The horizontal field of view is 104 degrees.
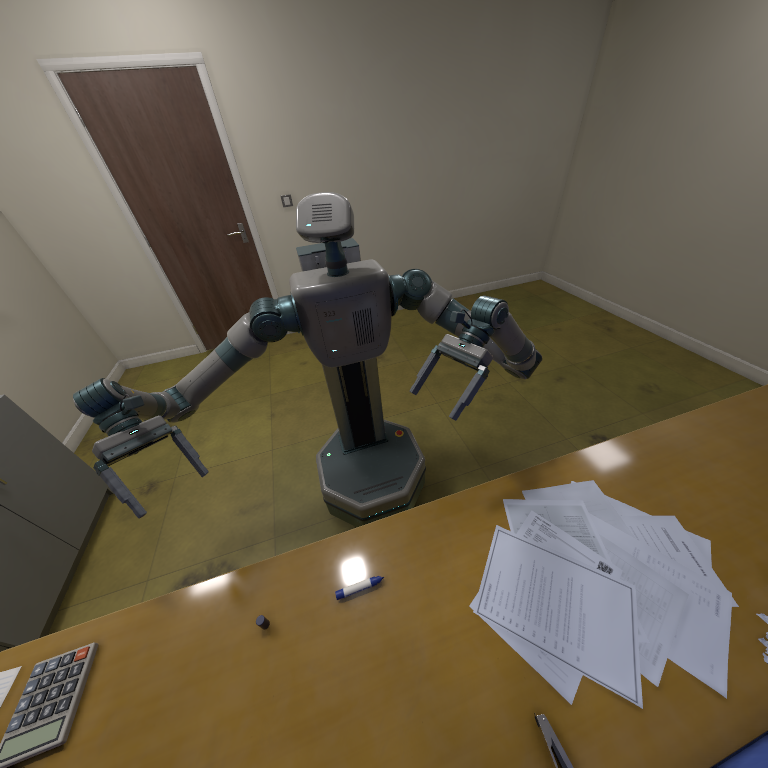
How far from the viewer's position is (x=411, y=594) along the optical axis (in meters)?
0.683

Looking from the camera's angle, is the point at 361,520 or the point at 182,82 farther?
the point at 182,82

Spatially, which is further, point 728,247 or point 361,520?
point 728,247

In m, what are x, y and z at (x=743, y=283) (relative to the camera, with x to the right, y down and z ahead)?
(2.488, -0.696, 2.080)

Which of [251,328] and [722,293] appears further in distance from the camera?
[722,293]

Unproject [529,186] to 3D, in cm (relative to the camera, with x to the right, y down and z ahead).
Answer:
(148.4, -201.4, 306.5)

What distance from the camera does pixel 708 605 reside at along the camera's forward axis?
24.67 inches

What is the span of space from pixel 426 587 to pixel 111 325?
336.1 cm

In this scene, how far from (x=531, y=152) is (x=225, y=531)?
3966 millimetres

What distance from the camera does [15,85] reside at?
5.855 ft

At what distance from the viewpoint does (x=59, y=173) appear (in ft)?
6.709

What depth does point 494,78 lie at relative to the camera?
2453 millimetres

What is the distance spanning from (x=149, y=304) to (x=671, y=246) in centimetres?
442.3

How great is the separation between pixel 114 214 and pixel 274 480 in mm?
2336

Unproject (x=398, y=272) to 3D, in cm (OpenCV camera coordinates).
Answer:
(15.4, -118.3, 318.8)

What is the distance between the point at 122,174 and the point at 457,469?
3.066 metres

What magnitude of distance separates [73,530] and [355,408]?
1.539m

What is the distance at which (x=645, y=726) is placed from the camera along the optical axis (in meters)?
0.511

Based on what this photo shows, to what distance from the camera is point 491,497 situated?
0.845 m

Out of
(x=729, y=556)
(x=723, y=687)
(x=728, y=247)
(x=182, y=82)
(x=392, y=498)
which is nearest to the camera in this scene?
(x=723, y=687)

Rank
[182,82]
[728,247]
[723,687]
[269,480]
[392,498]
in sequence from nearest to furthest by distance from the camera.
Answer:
[723,687], [392,498], [269,480], [182,82], [728,247]

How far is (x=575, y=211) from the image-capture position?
3.132 meters

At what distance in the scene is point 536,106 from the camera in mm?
2661
